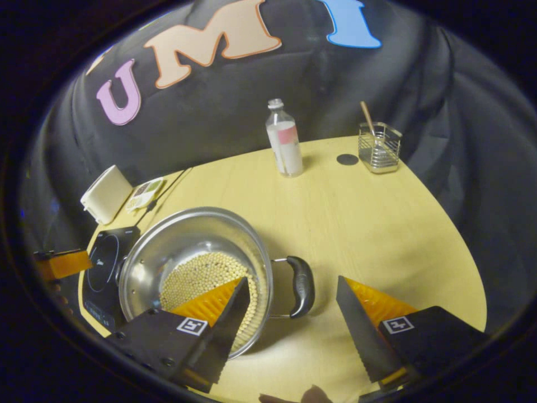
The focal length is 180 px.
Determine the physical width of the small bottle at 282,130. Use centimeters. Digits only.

5.6

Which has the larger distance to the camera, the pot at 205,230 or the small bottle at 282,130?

small bottle

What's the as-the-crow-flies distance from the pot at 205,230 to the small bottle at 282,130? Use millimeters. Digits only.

252

